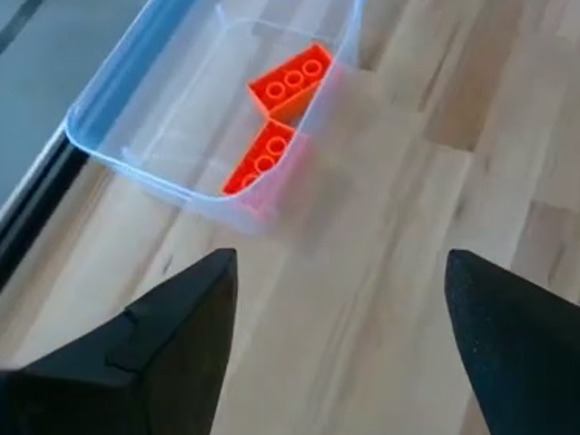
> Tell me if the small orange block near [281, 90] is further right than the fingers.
no
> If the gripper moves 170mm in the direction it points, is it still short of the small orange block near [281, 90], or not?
yes
